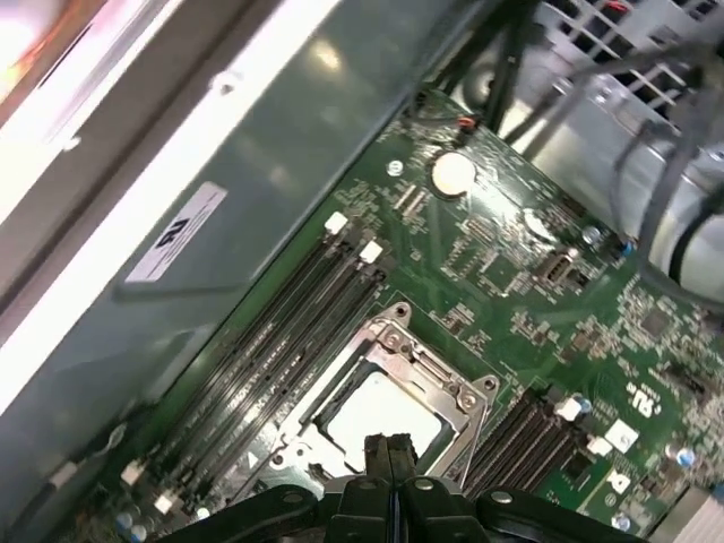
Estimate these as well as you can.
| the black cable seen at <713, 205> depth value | 224 millimetres |
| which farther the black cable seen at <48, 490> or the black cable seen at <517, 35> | The black cable seen at <517, 35> |
